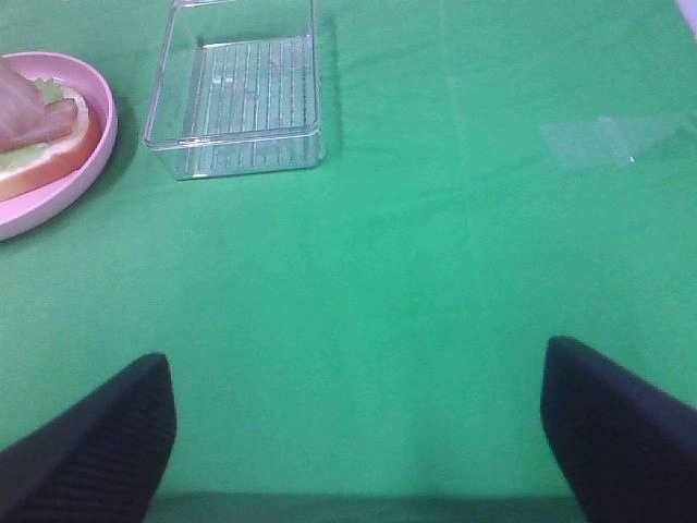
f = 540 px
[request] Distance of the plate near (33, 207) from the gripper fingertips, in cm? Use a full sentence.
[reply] Measured at the fingertips, my distance to the plate near (33, 207) is 36.5 cm.
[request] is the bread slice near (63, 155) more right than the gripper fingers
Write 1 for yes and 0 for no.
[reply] 0
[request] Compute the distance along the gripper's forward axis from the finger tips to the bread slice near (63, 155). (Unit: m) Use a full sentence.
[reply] Depth-wise, along the approach, the bread slice near (63, 155) lies in front of the fingers by 0.337 m.
